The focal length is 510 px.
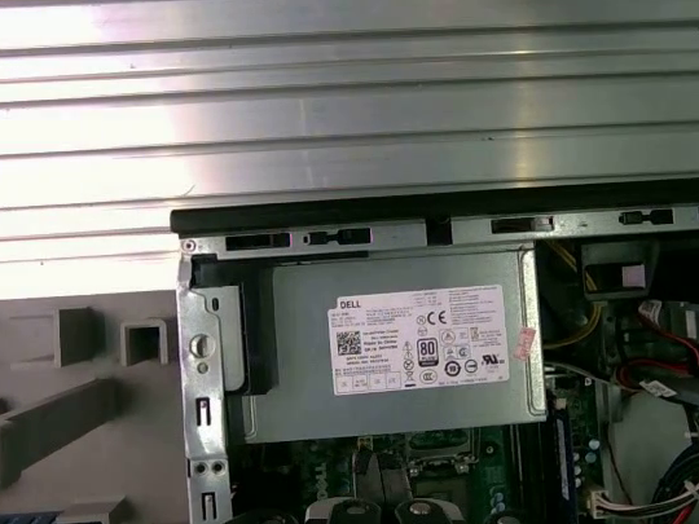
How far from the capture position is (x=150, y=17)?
39.0cm

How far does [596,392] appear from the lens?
0.37 m

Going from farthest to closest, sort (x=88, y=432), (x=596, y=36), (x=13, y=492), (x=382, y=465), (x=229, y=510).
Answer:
(x=596, y=36)
(x=13, y=492)
(x=88, y=432)
(x=229, y=510)
(x=382, y=465)

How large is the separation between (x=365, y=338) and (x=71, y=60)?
33.1 centimetres

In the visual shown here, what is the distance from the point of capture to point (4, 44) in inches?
15.23

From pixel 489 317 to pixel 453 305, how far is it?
0.02 meters

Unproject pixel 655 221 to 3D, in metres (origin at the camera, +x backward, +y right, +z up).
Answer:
(-0.219, 0.132, 0.017)

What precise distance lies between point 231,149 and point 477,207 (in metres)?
0.23

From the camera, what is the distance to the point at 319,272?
22.3 cm

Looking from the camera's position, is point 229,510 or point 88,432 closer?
point 229,510

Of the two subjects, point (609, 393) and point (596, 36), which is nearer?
point (609, 393)

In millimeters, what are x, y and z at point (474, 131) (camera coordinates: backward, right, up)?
(-392, 95, 100)

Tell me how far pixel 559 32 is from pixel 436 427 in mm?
330

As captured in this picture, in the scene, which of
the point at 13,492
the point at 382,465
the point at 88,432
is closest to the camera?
the point at 382,465

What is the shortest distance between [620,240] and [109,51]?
0.38 meters

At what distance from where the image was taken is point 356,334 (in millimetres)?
223

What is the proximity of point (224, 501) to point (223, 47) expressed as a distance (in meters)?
0.32

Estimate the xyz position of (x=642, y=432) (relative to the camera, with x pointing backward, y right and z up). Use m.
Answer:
(-0.373, 0.217, -0.127)

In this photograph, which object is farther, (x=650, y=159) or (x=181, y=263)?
(x=650, y=159)

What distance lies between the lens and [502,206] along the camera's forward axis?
8.53 inches

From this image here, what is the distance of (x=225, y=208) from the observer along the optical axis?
0.21 metres

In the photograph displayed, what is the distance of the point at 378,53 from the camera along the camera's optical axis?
1.292ft

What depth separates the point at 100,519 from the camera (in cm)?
34.0
